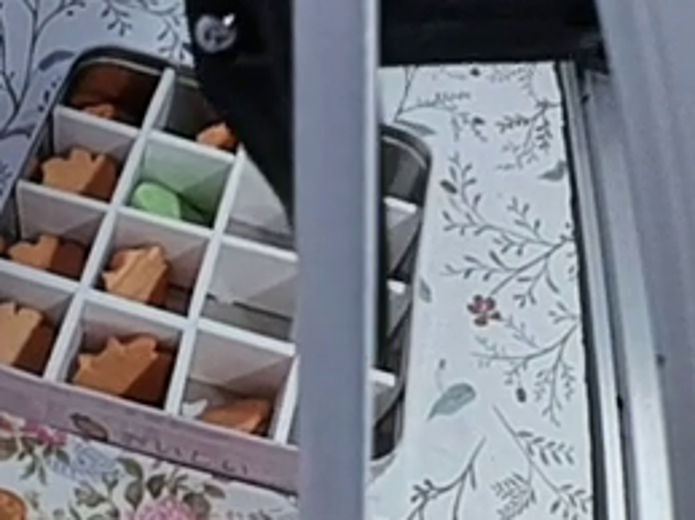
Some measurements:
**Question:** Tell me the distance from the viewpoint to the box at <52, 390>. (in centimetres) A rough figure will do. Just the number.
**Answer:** 32

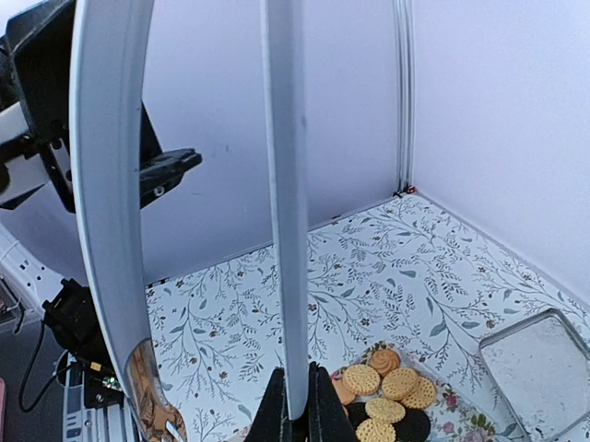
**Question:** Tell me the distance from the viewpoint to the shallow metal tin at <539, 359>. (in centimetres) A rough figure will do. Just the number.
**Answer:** 33

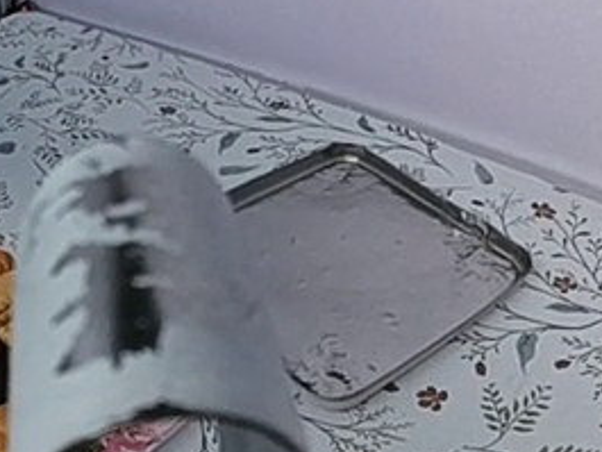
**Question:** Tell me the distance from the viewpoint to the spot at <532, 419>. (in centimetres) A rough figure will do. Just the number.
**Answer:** 40

